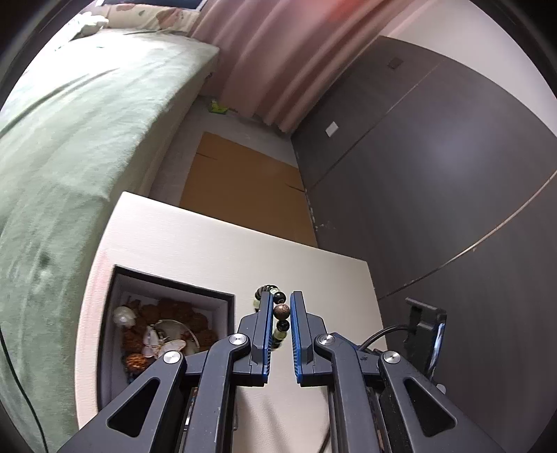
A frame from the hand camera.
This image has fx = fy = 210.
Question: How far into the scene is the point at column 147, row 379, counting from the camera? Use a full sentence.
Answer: Along the camera's viewing axis, the point at column 147, row 379 is 0.048 metres out.

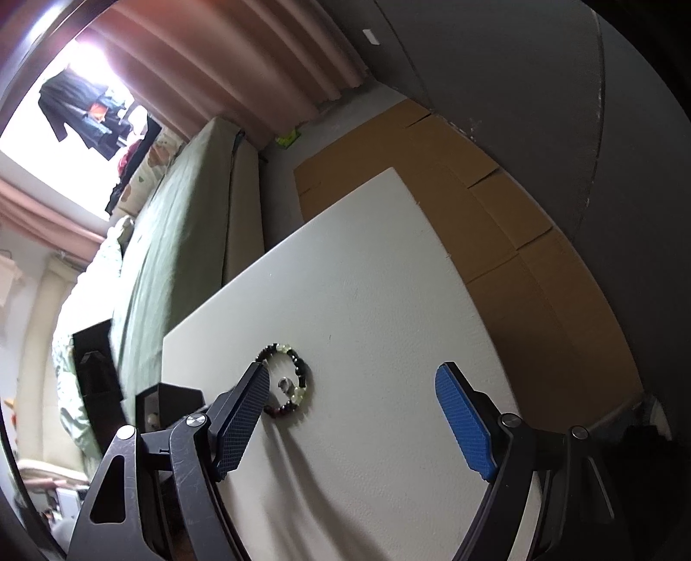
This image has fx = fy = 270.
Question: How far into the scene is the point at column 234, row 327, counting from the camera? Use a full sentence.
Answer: Along the camera's viewing axis, the point at column 234, row 327 is 0.262 metres out.

